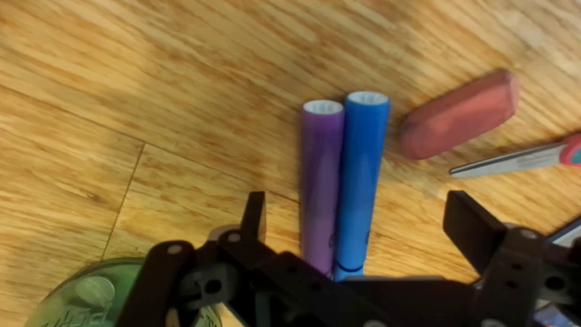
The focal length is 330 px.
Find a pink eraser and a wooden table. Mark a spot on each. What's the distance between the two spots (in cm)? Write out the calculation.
Pink eraser: pixel (460, 113), depth ≈ 13.9 cm
Wooden table: pixel (113, 55), depth ≈ 12.7 cm
Difference across the image ≈ 13.9 cm
Depth difference = 13.9 - 12.7 = 1.2 cm
Total distance = √(difference across the image² + depth difference²) = √(13.9² + 1.2²) = 14.0 cm
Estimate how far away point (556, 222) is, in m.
0.193
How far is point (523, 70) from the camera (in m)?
0.146
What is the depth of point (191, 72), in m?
0.133
